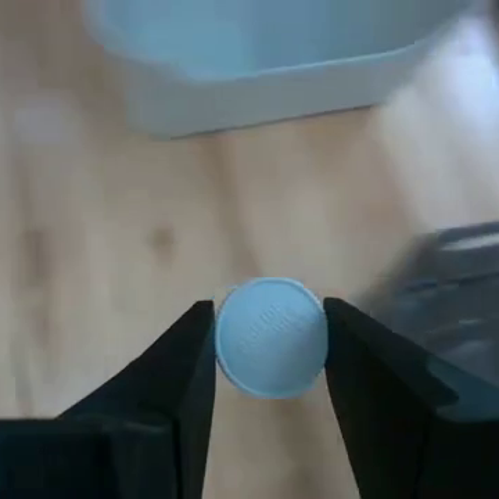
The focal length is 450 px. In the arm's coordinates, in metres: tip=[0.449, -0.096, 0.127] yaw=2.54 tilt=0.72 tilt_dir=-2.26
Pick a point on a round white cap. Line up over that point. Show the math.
Round white cap: at (269, 337)
Where the gripper would land: (277, 323)
Offset right in the image: about -0.004 m
Offset up in the image: about -0.005 m
Image right, in the arm's axes = (cos(yaw), sin(yaw)) = (cos(2.54), sin(2.54)) = (-0.824, 0.566)
Image up, in the arm's axes = (-sin(yaw), cos(yaw)) = (-0.566, -0.824)
Move = offset right * image right + offset up * image up = -0.004 * (-0.824, 0.566) + (-0.005) * (-0.566, -0.824) = (0.006, 0.002) m
New position = tip + move = (0.449, -0.096) + (0.006, 0.002) = (0.455, -0.094) m
Length of the move = sqrt(0.006^2 + 0.002^2) = 0.006 m
Lined up to begin with (within 0.02 m)? 0.006 < 0.02, so yes
